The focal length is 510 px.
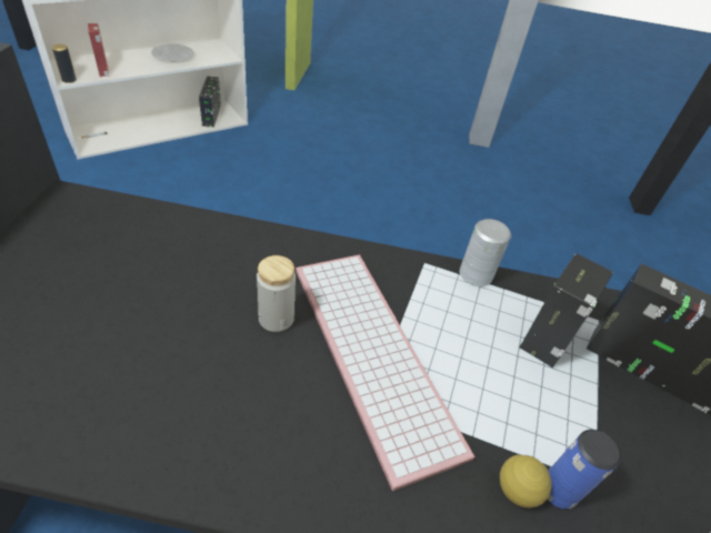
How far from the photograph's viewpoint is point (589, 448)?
0.626 metres

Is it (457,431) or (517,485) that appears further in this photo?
(457,431)

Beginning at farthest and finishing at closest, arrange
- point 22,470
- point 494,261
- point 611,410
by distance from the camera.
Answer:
1. point 494,261
2. point 611,410
3. point 22,470

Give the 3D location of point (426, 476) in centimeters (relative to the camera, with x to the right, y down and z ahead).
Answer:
(9.8, 29.2, 70.8)

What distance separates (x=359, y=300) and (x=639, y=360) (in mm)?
484

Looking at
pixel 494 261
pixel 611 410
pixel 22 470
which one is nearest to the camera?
pixel 22 470

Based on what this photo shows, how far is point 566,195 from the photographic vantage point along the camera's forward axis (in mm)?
2376

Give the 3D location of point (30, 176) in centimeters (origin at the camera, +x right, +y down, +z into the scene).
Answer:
(-64.1, -17.9, 100.7)

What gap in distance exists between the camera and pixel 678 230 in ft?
7.479

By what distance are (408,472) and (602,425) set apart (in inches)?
13.16

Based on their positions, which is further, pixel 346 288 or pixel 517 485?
pixel 346 288

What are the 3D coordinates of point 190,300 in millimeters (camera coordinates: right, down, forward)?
(-288, 59, 893)

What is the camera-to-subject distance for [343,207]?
7.012 ft

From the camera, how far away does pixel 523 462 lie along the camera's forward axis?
67.9 centimetres

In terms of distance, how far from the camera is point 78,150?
86.48 inches

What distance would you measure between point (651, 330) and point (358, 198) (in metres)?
1.503

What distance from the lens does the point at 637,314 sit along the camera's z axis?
2.678 feet

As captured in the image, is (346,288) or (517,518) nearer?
(517,518)

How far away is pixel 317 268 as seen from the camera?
958 millimetres

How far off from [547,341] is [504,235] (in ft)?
0.654

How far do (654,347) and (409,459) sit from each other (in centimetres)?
44.8

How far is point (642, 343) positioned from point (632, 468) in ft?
0.655

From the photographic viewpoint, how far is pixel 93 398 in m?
0.745
